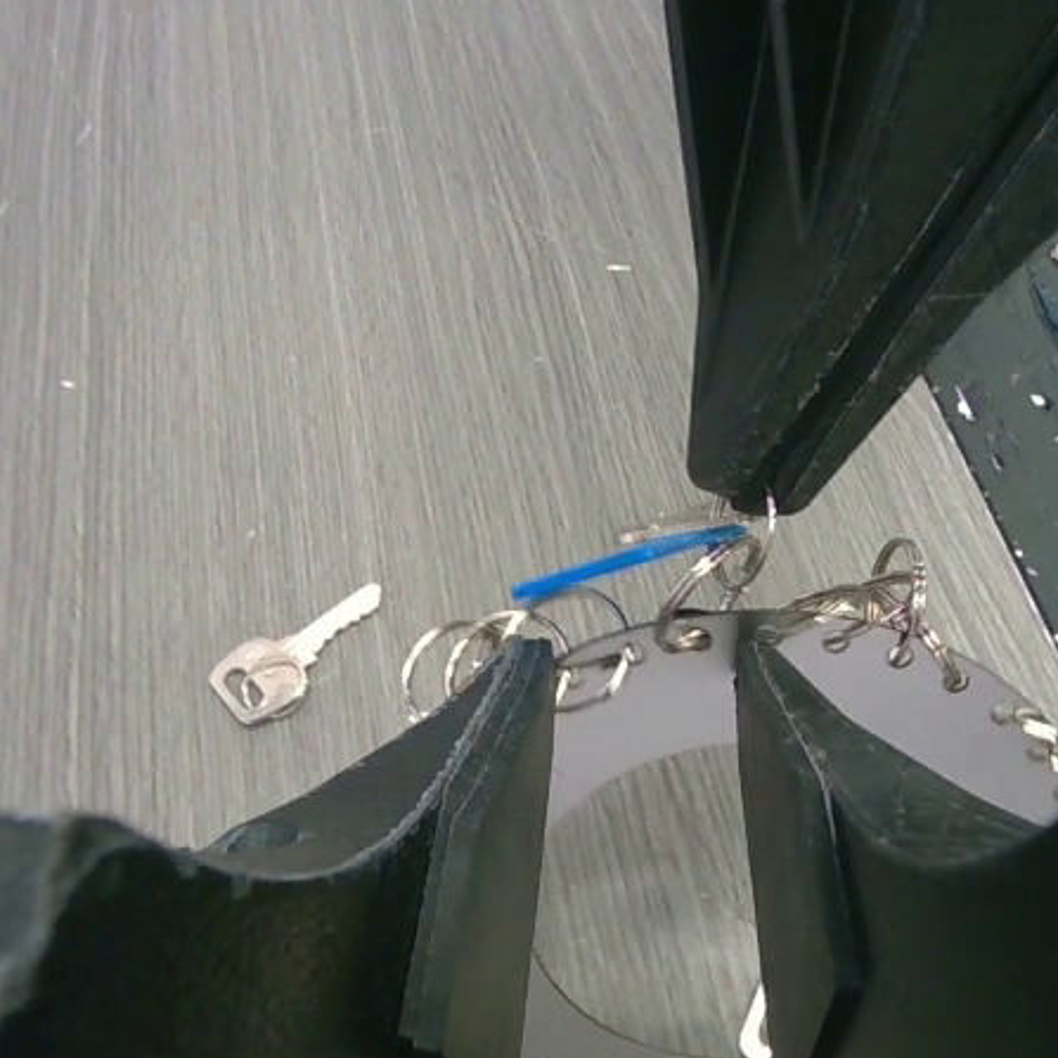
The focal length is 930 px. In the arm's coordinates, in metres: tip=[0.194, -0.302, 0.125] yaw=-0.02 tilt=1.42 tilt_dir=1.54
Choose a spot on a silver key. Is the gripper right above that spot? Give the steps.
Silver key: pixel (261, 680)
Where the gripper would land: (635, 836)
Offset right in the image ≈ -0.105 m
Offset up in the image ≈ 0.042 m
Image right, in the arm's axes = (cos(yaw), sin(yaw)) = (cos(-0.02), sin(-0.02)) = (1.000, -0.020)
Image up, in the arm's axes = (-sin(yaw), cos(yaw)) = (0.020, 1.000)
Move = offset right * image right + offset up * image up = -0.105 * (1.000, -0.020) + 0.042 * (0.020, 1.000) = (-0.104, 0.044) m
Target = tip + move = (0.194, -0.302) + (-0.104, 0.044) = (0.090, -0.258) m
Length of the move = sqrt((-0.104)^2 + 0.044^2) = 0.113 m
Lined up (within 0.02 m)? 0.113 >= 0.02, so no
